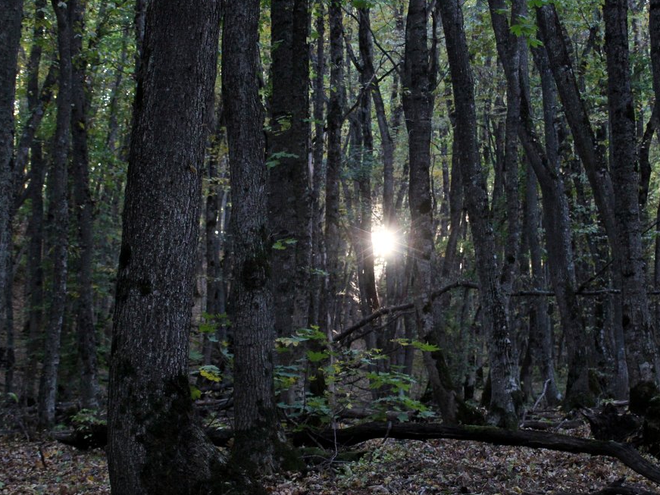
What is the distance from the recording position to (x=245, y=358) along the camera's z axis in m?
6.95

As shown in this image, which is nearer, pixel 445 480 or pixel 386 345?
pixel 445 480

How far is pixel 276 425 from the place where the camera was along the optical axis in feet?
24.0

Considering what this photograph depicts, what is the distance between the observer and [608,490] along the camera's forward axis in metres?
6.29

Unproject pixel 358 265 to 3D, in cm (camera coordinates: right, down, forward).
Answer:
(95, 59, 2180)

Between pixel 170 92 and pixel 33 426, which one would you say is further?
pixel 33 426

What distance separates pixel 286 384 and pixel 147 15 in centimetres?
487

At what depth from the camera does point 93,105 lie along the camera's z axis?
1057 inches

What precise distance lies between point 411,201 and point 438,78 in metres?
19.0

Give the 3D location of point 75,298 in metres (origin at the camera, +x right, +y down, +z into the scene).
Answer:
(-6.95, 1.38, 18.96)

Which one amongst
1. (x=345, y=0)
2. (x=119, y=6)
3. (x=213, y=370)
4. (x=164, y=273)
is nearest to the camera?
(x=164, y=273)

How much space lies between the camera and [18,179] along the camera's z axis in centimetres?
2033

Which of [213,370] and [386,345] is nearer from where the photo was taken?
[213,370]

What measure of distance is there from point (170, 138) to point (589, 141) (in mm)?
9671

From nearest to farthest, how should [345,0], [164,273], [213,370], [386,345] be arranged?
1. [164,273]
2. [213,370]
3. [345,0]
4. [386,345]

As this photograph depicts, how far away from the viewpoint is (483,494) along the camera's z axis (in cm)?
706

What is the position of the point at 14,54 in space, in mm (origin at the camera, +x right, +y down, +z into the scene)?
(-4333, -2662, 9500)

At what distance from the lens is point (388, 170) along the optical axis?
1972 cm

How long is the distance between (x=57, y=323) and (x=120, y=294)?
964 cm

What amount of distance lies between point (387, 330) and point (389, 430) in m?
14.3

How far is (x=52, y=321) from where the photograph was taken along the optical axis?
43.5ft

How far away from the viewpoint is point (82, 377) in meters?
14.5

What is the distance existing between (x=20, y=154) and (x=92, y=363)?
20.5ft
